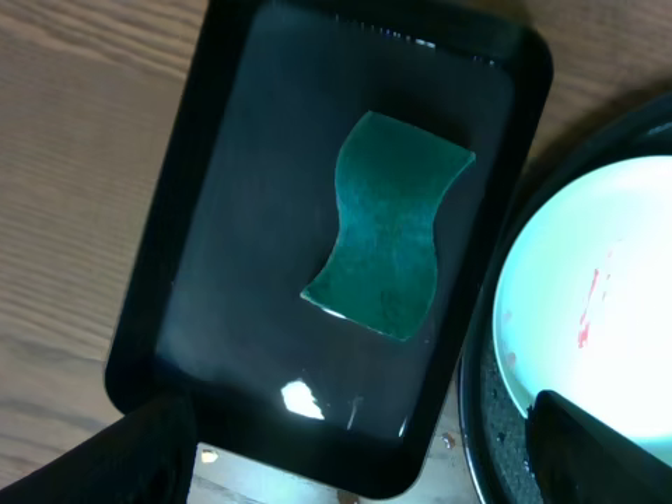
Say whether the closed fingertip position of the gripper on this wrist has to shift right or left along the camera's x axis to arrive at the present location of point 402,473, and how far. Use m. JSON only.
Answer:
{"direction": "right", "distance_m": 0.035}

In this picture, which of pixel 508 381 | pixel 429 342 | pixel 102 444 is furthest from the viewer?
pixel 429 342

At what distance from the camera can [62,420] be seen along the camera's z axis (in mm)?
312

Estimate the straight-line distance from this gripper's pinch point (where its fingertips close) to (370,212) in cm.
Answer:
17.0

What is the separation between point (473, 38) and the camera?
10.11 inches

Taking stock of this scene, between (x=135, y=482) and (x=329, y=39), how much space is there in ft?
0.875

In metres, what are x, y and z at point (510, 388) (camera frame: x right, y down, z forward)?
(0.102, 0.079, 0.258)

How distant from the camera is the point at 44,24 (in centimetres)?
30.1

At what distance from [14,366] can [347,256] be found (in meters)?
0.240

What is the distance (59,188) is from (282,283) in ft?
0.522

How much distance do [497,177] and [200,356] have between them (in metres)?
0.218

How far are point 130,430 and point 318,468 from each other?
0.715 ft

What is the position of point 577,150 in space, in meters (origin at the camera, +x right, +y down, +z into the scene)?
(0.140, -0.059, 0.254)

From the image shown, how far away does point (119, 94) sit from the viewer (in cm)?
29.7

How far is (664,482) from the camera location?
2.25 inches

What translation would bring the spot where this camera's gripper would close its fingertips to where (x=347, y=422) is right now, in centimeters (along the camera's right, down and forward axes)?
(0.3, 7.5, 19.5)

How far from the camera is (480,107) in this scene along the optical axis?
0.272 metres

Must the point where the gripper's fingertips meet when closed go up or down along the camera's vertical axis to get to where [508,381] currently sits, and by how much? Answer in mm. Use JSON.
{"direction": "down", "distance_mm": 42}

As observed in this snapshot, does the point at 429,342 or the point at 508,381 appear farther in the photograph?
the point at 429,342

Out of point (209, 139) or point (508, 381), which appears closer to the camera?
point (508, 381)

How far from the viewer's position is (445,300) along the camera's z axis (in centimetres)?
27.9

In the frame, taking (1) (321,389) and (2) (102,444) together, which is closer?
(2) (102,444)

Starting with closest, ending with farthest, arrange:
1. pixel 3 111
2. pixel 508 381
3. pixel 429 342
pixel 508 381 < pixel 429 342 < pixel 3 111

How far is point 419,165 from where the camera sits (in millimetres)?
249

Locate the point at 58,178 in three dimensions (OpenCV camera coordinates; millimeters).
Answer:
(-180, -48, 304)

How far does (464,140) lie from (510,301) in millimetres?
102

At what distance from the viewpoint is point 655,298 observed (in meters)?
0.263
